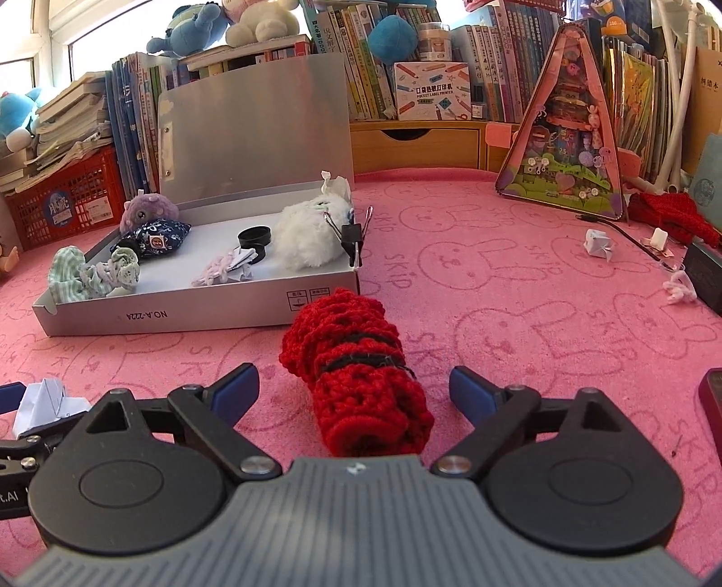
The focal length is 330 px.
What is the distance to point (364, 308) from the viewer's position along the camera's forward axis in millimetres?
142

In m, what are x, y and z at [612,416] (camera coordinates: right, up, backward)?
(0.068, -0.034, -0.065)

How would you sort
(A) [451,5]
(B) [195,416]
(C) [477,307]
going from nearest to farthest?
(B) [195,416]
(C) [477,307]
(A) [451,5]

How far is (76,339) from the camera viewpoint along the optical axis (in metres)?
0.21

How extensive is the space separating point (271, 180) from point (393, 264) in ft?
0.93

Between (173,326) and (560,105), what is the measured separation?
46.3cm

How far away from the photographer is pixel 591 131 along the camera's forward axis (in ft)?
1.01

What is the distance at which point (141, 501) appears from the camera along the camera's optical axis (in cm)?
4.0

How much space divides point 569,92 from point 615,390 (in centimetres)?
35.1

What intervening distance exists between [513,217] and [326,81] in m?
0.32

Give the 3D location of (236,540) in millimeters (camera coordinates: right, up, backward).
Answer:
(-18, -37, -37)

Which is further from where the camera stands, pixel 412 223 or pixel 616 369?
pixel 412 223

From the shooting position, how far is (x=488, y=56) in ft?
1.34

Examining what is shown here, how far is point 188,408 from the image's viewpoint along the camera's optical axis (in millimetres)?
77

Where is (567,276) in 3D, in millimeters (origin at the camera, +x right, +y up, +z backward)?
(173, 9, -238)

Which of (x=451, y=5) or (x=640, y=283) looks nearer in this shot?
(x=640, y=283)

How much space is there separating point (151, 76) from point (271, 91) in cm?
23.0

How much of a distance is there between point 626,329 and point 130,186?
2.248 ft

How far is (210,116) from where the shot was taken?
0.44 metres

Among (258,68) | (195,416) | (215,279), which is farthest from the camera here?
(258,68)

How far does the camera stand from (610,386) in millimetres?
143

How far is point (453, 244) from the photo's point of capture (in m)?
0.30

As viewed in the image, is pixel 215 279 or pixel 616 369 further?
pixel 215 279
